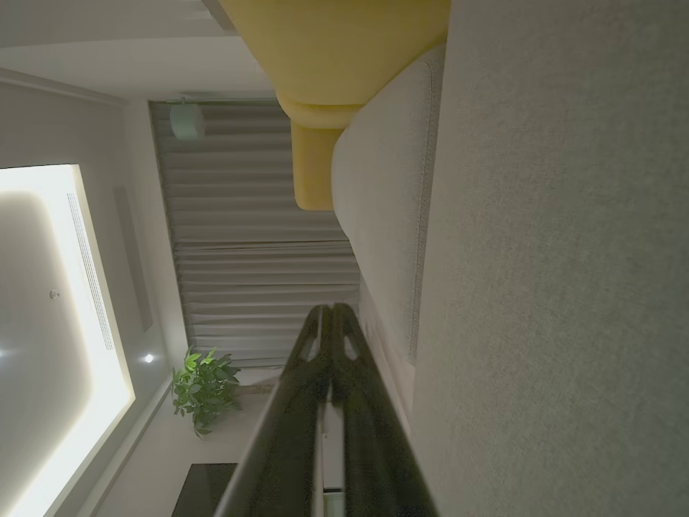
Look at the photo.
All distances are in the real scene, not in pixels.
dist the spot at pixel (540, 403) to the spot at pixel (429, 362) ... 0.6 ft
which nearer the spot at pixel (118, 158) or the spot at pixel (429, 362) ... The spot at pixel (429, 362)
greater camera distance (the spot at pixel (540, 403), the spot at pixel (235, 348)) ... The spot at pixel (235, 348)
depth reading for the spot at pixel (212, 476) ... 8.6 ft
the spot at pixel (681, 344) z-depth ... 0.4 ft
